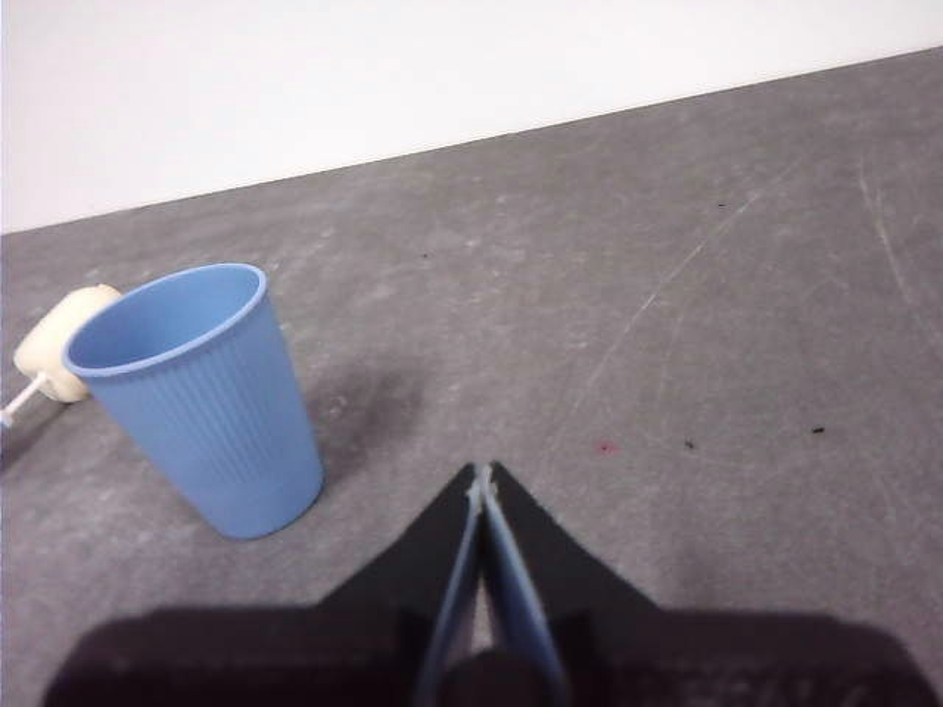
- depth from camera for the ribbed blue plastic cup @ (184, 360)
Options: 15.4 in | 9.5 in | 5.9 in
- 9.5 in
